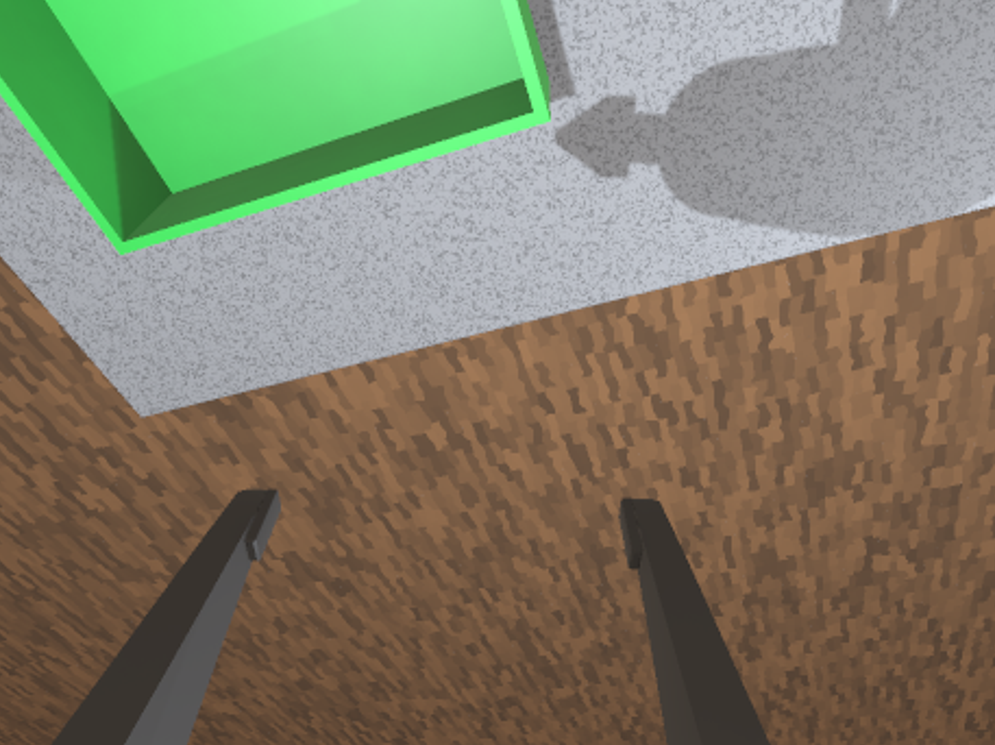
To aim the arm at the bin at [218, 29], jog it 16.8 cm left and 6.6 cm up.
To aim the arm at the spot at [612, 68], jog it 7.9 cm right and 4.4 cm up.
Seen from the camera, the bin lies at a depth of 42.3 cm.
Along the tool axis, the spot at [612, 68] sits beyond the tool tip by 35.4 cm.
